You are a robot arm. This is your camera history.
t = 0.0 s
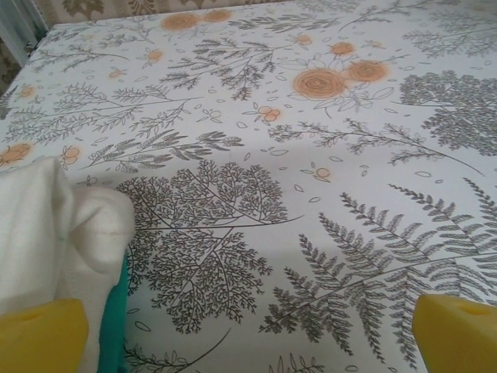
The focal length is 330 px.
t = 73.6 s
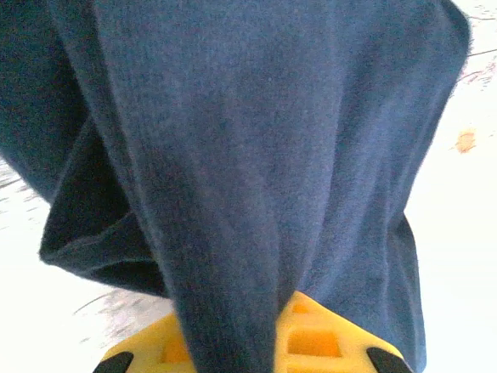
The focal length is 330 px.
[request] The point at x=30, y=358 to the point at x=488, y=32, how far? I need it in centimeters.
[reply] ~31.3 centimetres
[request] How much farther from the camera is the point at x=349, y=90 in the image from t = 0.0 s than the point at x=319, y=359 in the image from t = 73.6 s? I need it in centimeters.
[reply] 19.3 centimetres
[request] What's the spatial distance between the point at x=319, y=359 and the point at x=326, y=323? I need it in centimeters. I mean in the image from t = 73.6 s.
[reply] ~1.3 centimetres
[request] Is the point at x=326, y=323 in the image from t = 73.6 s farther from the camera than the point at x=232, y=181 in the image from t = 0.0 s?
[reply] No
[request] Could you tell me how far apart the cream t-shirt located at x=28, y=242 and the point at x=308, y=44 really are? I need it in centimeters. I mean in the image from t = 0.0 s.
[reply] ~27.4 centimetres
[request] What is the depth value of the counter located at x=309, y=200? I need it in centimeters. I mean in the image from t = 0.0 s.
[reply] ~19.2 centimetres
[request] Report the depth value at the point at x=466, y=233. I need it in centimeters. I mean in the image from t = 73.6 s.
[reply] ~22.4 centimetres
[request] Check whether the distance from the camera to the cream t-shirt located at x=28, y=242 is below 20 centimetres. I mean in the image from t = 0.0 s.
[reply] Yes
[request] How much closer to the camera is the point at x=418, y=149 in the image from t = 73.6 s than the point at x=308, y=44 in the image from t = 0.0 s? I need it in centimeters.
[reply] 11.1 centimetres
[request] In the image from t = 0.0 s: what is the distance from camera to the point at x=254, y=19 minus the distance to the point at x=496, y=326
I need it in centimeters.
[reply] ~26.9 centimetres
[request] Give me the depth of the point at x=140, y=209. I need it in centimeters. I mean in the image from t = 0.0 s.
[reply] ~19.8 centimetres
